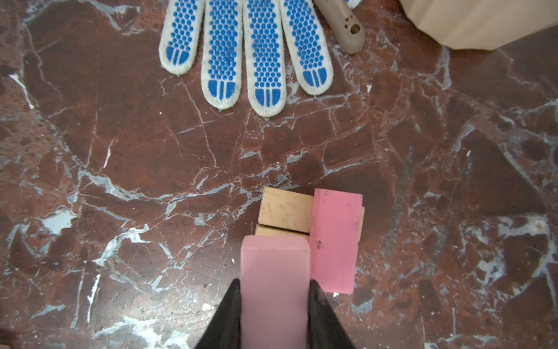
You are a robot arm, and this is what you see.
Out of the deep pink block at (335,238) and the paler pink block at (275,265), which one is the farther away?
The deep pink block
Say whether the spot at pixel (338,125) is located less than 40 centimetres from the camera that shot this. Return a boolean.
True
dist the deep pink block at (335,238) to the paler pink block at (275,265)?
6.0 centimetres
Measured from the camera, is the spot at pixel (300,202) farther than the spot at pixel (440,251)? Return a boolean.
False
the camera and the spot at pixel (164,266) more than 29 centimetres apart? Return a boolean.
False
